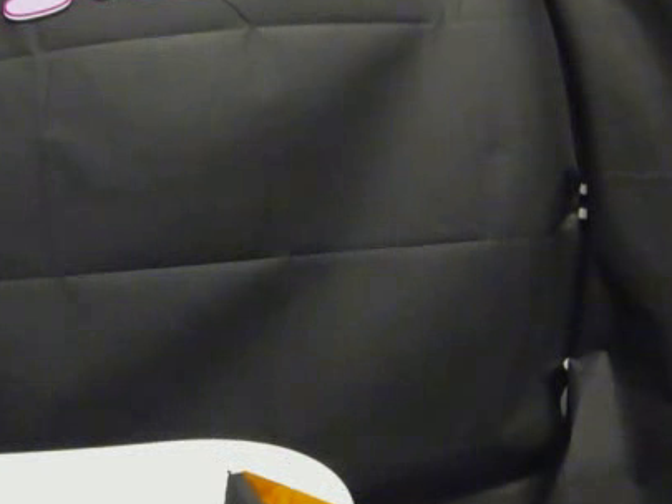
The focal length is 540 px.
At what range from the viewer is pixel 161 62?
71.1 centimetres

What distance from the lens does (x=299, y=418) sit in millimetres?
771

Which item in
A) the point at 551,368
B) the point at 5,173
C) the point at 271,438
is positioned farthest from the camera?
the point at 551,368

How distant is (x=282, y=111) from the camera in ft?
2.470

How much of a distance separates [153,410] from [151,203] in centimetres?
34.2

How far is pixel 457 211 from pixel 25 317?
661mm

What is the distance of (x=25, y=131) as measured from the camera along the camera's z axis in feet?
2.182

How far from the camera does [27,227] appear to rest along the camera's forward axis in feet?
2.193

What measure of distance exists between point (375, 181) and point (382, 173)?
18 millimetres

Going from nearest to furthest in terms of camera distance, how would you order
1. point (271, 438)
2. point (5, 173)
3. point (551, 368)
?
point (5, 173), point (271, 438), point (551, 368)

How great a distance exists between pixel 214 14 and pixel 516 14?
1.732 ft

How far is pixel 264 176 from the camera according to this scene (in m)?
0.748

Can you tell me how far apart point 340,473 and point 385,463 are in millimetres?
74

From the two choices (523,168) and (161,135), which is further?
(523,168)

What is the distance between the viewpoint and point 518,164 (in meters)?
0.837

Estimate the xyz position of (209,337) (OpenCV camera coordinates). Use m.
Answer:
(-0.172, 0.137, 0.736)

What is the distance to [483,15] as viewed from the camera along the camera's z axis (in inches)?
32.45

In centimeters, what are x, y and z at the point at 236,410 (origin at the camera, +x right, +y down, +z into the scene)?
(-13.1, 26.1, 74.9)

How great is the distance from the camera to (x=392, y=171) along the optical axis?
0.790 meters

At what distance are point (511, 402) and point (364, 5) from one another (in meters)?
0.742

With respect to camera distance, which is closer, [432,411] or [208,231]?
[208,231]

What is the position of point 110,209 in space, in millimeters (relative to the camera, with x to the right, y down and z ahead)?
(-306, -68, 697)

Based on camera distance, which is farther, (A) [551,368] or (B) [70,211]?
(A) [551,368]
